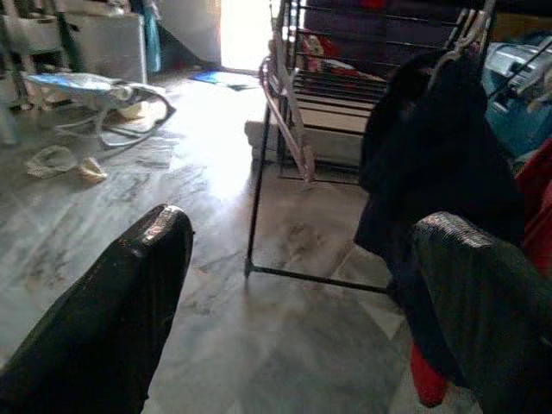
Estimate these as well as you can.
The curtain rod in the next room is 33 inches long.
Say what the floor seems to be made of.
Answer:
The floor seems to be made of polished stone, such as marble tiles.
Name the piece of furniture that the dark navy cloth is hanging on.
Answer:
The black metal rack.
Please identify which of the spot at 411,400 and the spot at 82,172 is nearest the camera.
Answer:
The spot at 411,400 is closer.
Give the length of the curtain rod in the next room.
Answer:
The curtain rod in the next room is 33 inches long.
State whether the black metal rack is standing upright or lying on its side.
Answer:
The black metal rack is standing upright.
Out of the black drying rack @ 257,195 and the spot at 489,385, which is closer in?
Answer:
the spot at 489,385
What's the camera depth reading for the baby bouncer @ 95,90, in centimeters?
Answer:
150cm, roughly.
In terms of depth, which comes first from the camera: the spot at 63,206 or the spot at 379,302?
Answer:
It looks like the spot at 379,302 is nearer.
